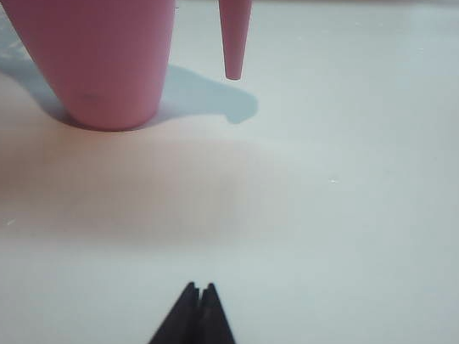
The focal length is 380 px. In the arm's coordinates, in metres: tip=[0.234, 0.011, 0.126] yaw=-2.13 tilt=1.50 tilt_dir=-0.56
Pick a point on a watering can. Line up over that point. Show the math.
Watering can: pixel (98, 31)
Where the gripper would land: below the picture
Gap right in the picture ≈ -0.087 m
Gap up in the picture ≈ 0.192 m
Picture right, in the arm's axes = (cos(yaw), sin(yaw)) = (cos(-2.13), sin(-2.13)) = (-0.531, -0.848)
Picture up, in the arm's axes = (-sin(yaw), cos(yaw)) = (0.848, -0.531)
Move = gap right · picture right + gap up · picture up = -0.087 · (-0.531, -0.848) + 0.192 · (0.848, -0.531) = (0.209, -0.028) m
Target = tip + move = (0.234, 0.011) + (0.209, -0.028) = (0.443, -0.017) m
Length of the move = √(0.209² + (-0.028)²) = 0.211 m
Lined up before moving (within 0.02 m)? 0.211 ≥ 0.02, so no
